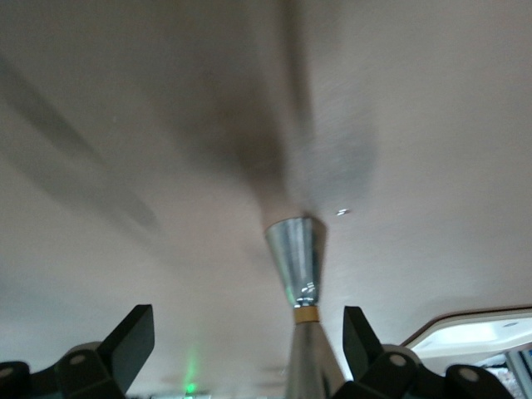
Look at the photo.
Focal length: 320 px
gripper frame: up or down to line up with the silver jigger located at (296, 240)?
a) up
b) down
a
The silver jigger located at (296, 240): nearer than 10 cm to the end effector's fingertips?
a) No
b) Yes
b
